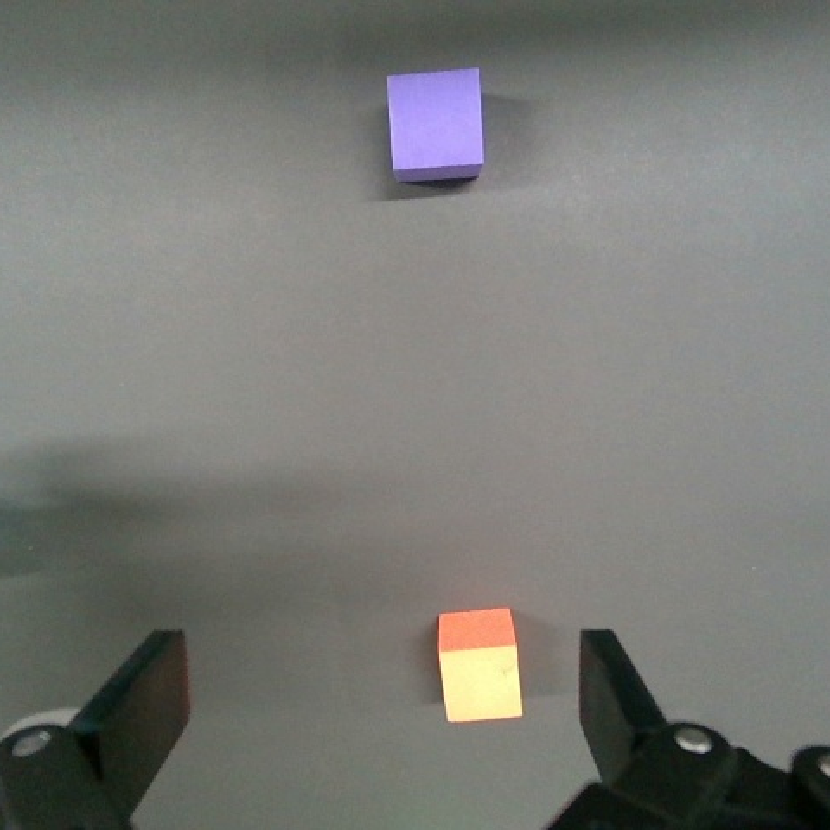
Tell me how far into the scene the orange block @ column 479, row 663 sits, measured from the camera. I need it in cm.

~52.0 cm.

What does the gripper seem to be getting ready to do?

It seems to be getting ready to pick up a block, since one sits between its open fingers.

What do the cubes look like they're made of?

Possibly painted wood

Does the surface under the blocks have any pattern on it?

No, it is a plain grey surface with only some soft shadows across it.

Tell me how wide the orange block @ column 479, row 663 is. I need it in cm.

~6.2 cm.

